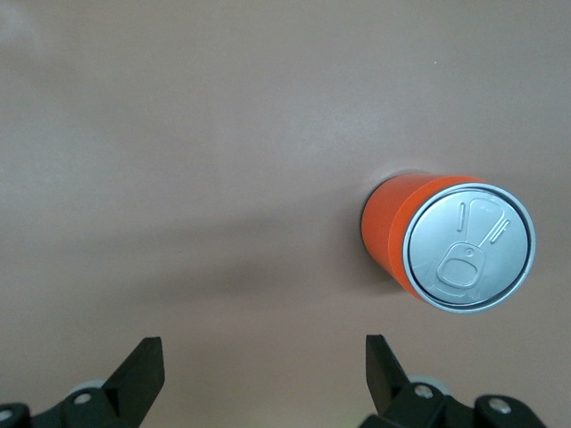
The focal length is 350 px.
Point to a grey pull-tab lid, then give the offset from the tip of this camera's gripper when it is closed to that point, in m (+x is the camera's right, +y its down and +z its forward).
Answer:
[468,247], offset (0.233, -0.020, 0.257)

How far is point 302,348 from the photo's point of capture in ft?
2.14

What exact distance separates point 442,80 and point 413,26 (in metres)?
0.10

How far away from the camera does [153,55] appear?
22.72 inches

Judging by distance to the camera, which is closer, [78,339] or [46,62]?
[46,62]

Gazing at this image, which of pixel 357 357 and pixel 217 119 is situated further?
pixel 357 357

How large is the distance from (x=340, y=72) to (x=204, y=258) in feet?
1.32

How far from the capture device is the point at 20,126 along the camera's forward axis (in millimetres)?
593

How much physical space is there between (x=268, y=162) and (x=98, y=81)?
0.32m

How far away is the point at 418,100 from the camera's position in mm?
589

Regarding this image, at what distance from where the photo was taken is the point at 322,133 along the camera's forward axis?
0.60m

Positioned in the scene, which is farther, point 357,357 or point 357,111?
point 357,357

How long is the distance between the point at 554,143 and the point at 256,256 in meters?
0.56

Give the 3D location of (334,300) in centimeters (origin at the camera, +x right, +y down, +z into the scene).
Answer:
(8.6, 15.9, 64.0)

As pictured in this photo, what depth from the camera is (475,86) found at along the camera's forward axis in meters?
0.58

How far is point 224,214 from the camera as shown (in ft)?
2.02

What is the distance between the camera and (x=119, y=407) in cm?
11.5

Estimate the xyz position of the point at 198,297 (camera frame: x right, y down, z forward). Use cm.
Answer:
(-16.5, 15.2, 63.8)
